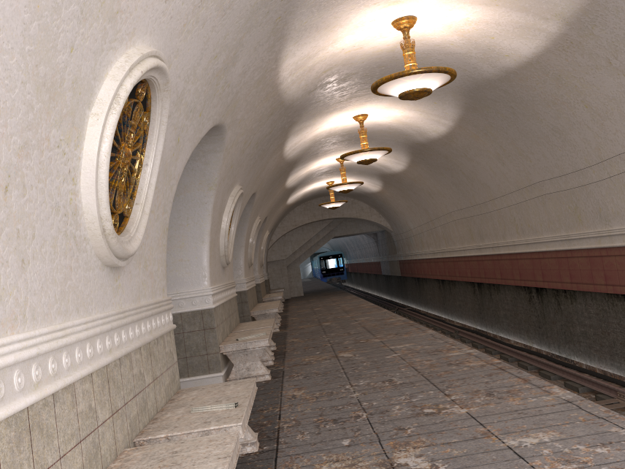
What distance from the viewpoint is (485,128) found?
36.8 feet

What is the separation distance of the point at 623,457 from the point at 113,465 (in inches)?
109

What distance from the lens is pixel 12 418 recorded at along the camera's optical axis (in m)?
2.24

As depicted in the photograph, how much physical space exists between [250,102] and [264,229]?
42.4 ft

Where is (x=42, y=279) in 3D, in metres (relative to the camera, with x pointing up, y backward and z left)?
(-0.18, -2.64, 1.08)

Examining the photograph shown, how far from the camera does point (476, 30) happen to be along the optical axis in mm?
7813

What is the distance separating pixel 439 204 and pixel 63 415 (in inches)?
621

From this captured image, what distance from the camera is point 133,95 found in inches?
156

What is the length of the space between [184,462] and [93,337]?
2.44ft

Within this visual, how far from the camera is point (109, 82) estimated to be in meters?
3.13

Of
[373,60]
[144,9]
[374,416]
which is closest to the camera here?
[144,9]

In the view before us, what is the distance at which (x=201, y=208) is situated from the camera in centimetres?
782

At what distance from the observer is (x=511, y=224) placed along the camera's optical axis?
13051mm

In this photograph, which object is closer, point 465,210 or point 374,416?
point 374,416

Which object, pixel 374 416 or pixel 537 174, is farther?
pixel 537 174

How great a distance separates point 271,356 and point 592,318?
17.0 ft

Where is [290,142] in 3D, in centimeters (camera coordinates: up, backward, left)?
(168, -1185, 41)

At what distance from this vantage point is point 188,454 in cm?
318

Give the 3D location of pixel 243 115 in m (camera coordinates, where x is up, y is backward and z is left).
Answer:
(1.33, -7.20, 0.77)

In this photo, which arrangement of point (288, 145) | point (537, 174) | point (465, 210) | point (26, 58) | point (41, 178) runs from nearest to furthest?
point (26, 58)
point (41, 178)
point (537, 174)
point (288, 145)
point (465, 210)

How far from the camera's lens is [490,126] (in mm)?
11004

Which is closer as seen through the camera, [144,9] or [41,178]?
[41,178]

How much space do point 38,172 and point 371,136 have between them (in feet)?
40.3
